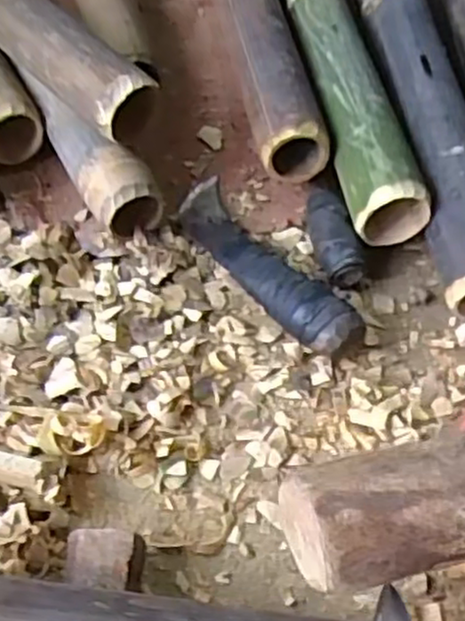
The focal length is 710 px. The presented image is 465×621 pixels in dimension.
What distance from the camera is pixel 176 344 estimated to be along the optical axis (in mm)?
543

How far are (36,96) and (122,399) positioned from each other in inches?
11.45

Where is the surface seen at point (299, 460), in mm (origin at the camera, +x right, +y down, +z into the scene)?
(46, 106, 498)

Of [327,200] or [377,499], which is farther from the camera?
[327,200]

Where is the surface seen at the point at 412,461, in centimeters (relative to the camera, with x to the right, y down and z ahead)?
(8.8, 7.5, 35.3)

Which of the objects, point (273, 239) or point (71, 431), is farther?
point (273, 239)

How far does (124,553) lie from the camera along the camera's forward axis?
0.413m

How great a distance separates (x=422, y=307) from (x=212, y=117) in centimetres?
26.2

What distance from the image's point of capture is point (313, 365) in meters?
0.538

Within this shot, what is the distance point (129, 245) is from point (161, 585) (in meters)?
0.272

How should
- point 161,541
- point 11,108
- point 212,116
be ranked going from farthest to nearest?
point 212,116, point 11,108, point 161,541

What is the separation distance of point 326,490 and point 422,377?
8.87 inches

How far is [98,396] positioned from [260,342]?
132 mm

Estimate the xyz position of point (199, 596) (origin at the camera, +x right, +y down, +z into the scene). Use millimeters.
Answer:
(-21, 183, 440)

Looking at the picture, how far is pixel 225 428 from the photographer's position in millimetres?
508

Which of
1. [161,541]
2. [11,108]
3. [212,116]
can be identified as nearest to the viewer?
[161,541]

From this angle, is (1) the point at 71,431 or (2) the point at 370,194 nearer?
(1) the point at 71,431

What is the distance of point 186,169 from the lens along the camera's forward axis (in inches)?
24.99

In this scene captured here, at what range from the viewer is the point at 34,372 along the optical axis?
511 millimetres

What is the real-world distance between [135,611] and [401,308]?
326mm

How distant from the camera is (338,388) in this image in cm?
52.9

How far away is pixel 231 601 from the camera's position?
1.448 ft

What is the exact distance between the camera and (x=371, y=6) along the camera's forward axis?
0.706 m
